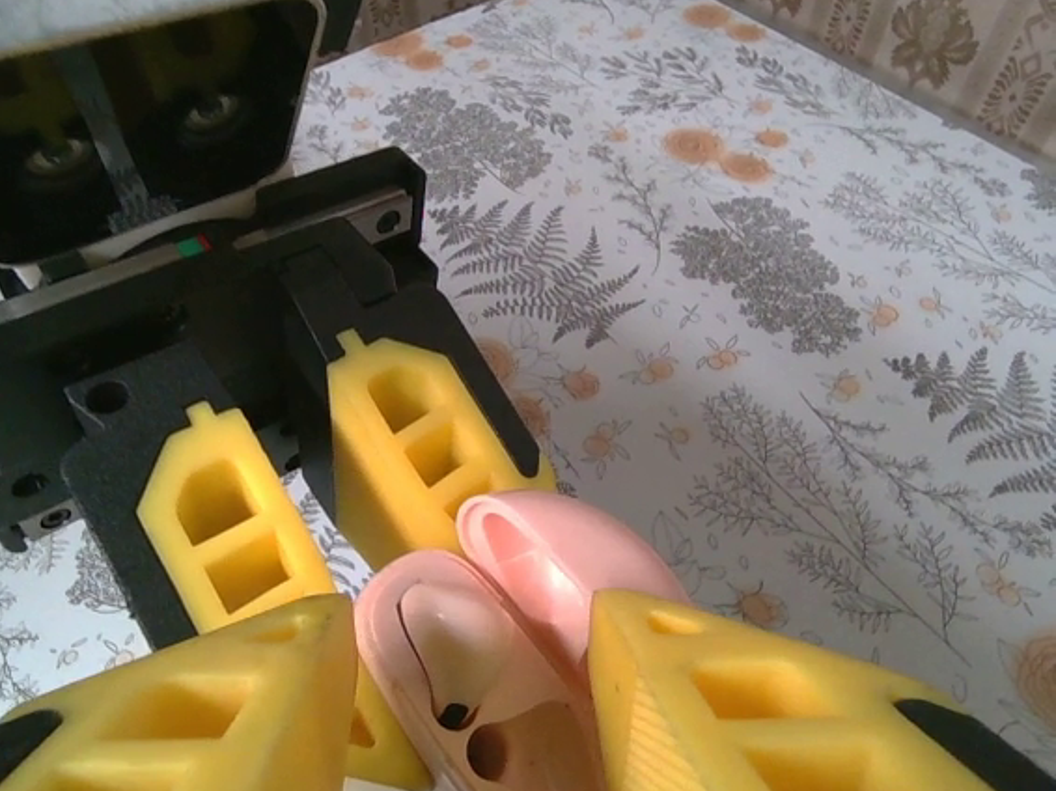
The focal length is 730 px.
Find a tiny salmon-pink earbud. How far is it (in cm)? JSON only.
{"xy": [456, 627], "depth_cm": 9.8}
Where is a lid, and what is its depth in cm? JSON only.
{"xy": [553, 549], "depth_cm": 9.6}
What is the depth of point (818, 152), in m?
0.495
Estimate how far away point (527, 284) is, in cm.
44.5
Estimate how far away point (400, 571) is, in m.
0.105
